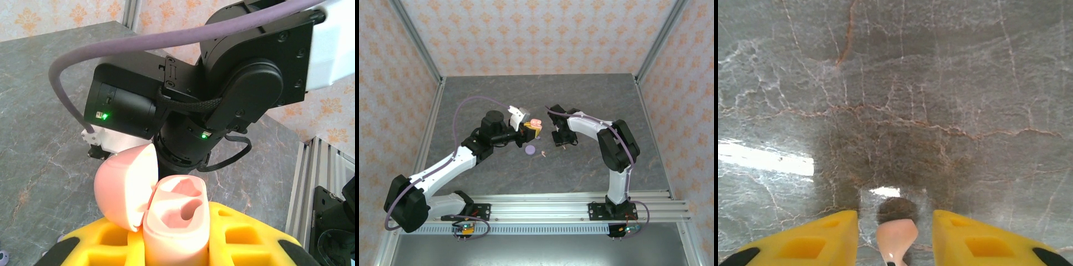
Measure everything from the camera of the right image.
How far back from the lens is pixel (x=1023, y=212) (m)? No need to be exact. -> 0.10 m
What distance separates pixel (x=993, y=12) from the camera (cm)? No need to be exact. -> 7 cm
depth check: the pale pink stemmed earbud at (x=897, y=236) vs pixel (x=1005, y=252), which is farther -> The pale pink stemmed earbud at (x=897, y=236)
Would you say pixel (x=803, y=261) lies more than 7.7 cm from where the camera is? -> No
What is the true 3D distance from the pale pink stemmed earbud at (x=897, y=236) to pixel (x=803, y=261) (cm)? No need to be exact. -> 4 cm
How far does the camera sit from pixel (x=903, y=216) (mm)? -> 101 mm
